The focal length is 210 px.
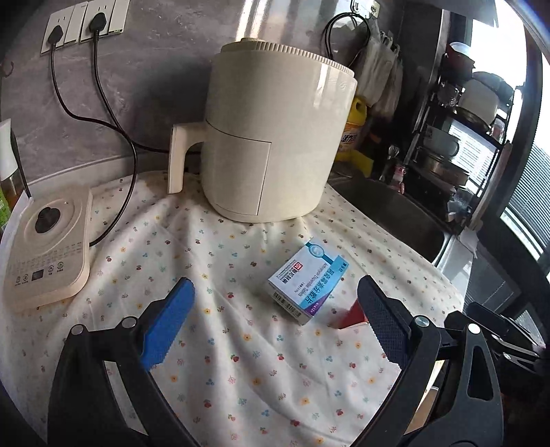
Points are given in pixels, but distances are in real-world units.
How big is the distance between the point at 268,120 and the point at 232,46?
11.4cm

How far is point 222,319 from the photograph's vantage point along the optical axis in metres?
0.198

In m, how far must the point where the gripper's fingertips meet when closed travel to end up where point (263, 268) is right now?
0.137

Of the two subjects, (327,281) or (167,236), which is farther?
(167,236)

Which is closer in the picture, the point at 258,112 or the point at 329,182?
the point at 258,112

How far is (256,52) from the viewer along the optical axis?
0.579 ft

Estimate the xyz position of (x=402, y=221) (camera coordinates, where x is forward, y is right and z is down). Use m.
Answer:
(0.590, 0.409, 0.004)

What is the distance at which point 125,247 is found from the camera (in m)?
0.229

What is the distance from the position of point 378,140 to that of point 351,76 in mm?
525

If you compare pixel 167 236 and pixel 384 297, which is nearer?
pixel 384 297

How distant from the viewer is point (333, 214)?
38.6 centimetres

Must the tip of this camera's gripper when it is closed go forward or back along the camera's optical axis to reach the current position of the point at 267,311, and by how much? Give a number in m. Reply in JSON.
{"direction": "forward", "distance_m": 0.085}

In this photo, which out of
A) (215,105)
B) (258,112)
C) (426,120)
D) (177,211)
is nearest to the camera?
(258,112)

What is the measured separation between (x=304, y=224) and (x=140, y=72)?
1.354 feet

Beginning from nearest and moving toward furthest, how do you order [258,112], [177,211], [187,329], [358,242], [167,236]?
[187,329]
[258,112]
[167,236]
[177,211]
[358,242]

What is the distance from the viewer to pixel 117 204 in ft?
0.914

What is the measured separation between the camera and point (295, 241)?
31.1cm

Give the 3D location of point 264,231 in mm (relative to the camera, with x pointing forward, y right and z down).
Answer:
(314, -14, 17)

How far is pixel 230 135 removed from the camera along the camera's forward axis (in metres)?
0.240

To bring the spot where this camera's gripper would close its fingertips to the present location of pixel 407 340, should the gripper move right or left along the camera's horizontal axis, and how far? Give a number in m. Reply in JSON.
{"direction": "right", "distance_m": 0.051}

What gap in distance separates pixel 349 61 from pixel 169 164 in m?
0.576

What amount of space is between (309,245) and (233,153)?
0.500 ft

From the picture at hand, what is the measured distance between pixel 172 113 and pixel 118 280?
325 millimetres

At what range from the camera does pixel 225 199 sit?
29.4 cm

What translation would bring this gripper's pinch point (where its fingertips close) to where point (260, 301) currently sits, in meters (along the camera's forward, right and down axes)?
(0.094, -0.016, 0.056)

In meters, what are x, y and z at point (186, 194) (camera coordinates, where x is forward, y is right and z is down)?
(0.334, -0.149, -0.044)

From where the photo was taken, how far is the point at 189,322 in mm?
184
